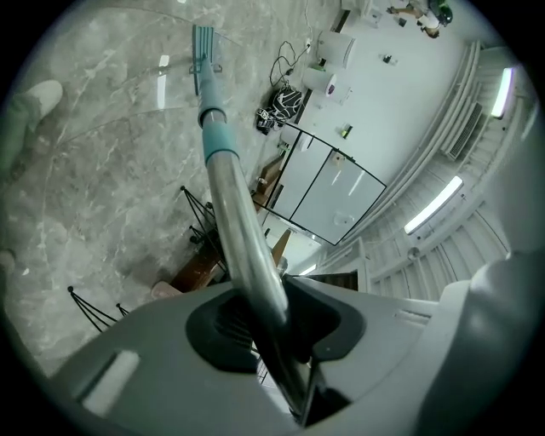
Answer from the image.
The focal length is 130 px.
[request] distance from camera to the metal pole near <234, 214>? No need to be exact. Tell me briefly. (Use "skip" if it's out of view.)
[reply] Roughly 10 cm.
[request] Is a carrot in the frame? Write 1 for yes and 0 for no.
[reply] 0
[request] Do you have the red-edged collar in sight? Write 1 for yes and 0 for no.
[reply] 0
